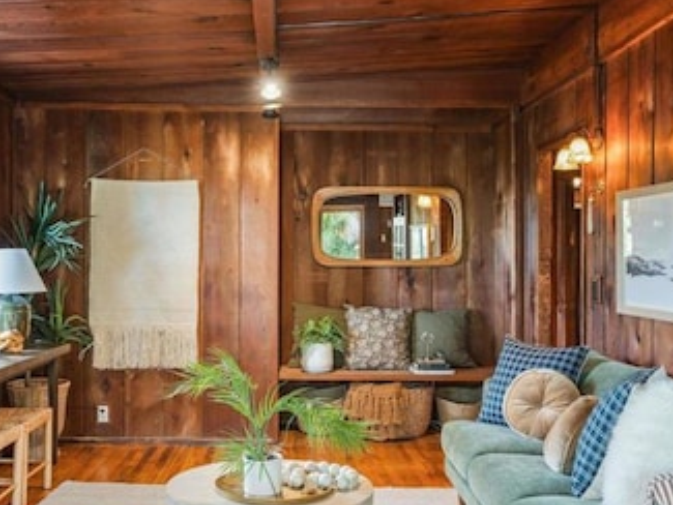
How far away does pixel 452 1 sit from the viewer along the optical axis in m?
3.97

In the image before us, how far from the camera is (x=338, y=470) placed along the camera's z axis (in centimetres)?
293

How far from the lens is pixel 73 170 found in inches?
214

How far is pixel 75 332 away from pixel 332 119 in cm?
242

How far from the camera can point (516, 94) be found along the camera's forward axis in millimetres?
5472

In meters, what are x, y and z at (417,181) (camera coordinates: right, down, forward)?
(0.62, -0.55, 6.16)

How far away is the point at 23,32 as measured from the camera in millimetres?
4033

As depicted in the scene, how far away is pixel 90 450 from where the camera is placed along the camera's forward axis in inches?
206

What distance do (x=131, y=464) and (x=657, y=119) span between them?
3.57 meters

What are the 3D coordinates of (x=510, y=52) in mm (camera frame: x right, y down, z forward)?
(1081, -1251, 5023)

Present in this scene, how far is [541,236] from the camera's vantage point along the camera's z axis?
512 cm

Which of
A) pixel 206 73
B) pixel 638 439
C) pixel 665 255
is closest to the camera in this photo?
pixel 638 439

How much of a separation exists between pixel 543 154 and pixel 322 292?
2001 mm

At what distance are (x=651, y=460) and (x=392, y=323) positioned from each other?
11.5 feet

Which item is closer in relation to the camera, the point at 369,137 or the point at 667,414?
the point at 667,414

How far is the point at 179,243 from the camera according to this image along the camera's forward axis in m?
5.44

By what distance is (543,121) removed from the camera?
201 inches

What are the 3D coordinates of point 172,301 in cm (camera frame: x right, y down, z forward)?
(-114, 34, 543)

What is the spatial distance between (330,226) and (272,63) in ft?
6.10

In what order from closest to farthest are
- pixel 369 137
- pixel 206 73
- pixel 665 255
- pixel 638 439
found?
pixel 638 439 < pixel 665 255 < pixel 206 73 < pixel 369 137

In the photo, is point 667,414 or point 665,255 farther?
point 665,255

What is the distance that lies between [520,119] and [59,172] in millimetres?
3236

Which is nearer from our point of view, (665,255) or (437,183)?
(665,255)
